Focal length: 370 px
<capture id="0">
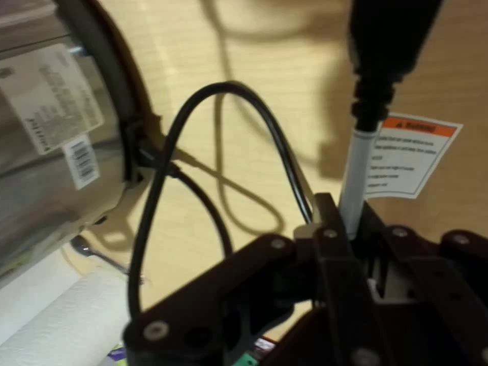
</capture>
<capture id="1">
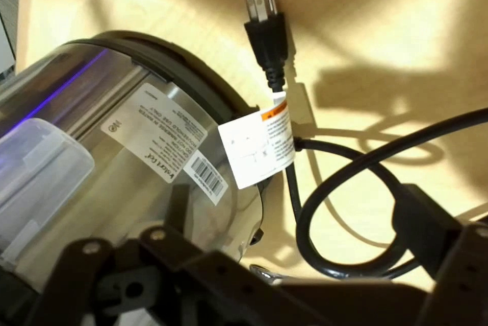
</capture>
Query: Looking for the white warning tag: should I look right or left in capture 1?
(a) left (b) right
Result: a
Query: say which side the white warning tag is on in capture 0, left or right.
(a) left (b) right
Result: a
